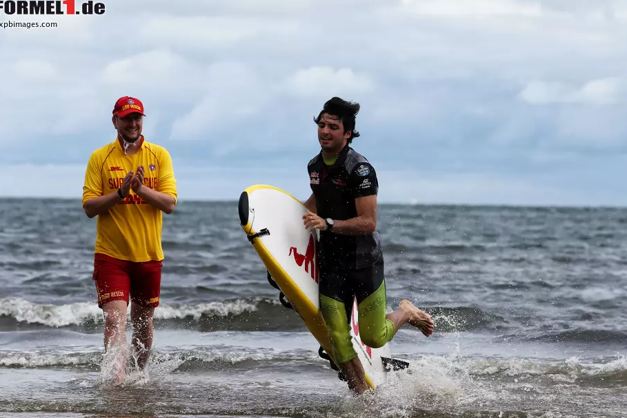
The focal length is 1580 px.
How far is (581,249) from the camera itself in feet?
166

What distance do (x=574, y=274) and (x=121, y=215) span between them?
2289cm

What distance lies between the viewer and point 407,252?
143 feet

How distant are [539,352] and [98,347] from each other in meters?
5.09

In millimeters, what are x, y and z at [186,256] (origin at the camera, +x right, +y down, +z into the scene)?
(-3291, 1225, 40944)

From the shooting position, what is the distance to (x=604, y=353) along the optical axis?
18.2 meters

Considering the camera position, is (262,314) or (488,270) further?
(488,270)

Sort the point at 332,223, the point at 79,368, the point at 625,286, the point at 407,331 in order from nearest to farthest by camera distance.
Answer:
the point at 332,223 < the point at 79,368 < the point at 407,331 < the point at 625,286

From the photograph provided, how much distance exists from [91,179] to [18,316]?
11.4 meters

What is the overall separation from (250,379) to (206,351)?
8.91 ft

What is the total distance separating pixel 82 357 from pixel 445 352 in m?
4.29

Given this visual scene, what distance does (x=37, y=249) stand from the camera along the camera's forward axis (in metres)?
44.9

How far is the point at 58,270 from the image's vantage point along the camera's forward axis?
112 feet

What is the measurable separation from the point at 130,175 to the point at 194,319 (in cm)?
1137

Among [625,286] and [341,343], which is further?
[625,286]

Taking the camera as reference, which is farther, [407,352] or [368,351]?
[407,352]

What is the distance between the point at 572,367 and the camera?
15840mm

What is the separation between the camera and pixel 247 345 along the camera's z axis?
18.7m

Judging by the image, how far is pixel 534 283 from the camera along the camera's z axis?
30.4m

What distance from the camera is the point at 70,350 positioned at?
17.8m

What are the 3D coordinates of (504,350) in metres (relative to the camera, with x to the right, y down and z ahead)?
(2.23, 1.64, 18.40)

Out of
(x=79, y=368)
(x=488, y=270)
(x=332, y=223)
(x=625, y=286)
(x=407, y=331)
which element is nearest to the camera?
(x=332, y=223)

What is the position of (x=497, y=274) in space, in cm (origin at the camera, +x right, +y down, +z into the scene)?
(393, 139, 3370)
